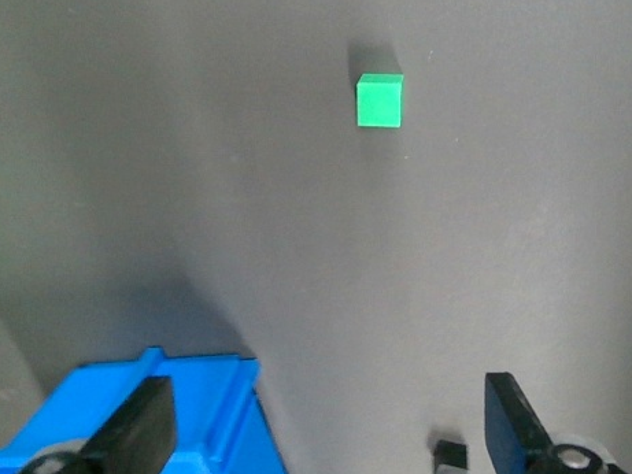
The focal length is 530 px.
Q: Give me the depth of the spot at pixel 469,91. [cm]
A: 43.3
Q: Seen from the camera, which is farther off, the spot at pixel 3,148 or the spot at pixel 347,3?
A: spot at pixel 3,148
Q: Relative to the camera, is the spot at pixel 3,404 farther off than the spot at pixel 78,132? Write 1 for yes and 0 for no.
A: 1
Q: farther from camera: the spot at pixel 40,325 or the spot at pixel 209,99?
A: spot at pixel 40,325
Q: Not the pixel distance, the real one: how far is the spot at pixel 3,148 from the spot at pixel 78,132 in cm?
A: 9.0
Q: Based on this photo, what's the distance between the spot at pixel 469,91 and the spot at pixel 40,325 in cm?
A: 57.1
